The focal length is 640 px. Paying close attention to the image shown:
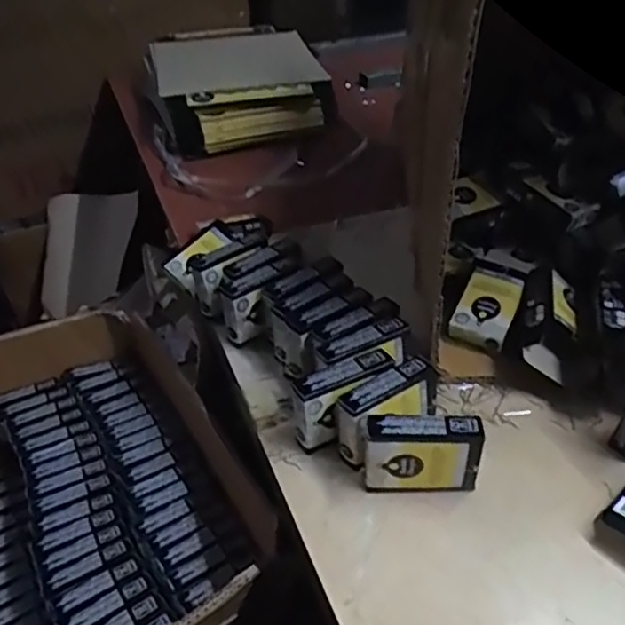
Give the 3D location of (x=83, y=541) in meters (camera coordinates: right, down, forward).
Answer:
(-0.190, 0.190, 0.533)

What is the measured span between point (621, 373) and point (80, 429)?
493 mm

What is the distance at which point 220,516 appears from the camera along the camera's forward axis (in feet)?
1.766

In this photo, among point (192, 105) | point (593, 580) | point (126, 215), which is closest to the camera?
point (593, 580)

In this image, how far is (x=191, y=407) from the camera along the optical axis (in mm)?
590

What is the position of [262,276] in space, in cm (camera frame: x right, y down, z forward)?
(-4.2, -3.0, 53.2)

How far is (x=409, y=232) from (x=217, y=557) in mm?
359

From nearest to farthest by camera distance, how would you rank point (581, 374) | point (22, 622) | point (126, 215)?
1. point (581, 374)
2. point (22, 622)
3. point (126, 215)

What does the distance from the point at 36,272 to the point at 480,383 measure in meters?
1.153

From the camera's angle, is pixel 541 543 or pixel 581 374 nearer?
pixel 541 543

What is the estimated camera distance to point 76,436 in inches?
24.89

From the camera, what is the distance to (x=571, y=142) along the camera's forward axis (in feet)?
1.980

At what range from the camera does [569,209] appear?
53.6cm

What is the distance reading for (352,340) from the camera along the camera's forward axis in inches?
18.33

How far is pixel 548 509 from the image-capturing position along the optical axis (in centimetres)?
41.0

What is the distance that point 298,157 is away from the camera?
0.846 meters

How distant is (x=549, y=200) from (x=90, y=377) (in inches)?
19.60

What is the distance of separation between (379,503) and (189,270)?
0.283m

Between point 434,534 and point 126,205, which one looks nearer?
point 434,534

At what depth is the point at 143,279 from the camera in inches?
40.41

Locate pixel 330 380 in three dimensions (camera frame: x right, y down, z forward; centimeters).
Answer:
(1.2, 4.6, 43.3)

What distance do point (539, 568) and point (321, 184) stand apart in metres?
0.542

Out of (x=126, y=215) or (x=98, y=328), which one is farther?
(x=126, y=215)
